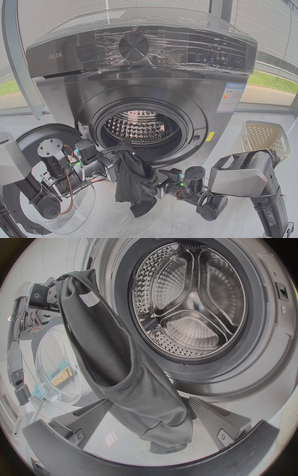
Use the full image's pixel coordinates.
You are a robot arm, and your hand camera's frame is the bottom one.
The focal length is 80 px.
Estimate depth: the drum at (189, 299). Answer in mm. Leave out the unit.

287

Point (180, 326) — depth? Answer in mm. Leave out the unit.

413

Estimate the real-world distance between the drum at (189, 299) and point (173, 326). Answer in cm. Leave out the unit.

17.7

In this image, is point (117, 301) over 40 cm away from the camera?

Nope.

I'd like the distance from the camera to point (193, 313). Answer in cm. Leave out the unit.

32.1

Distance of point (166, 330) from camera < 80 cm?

Yep.

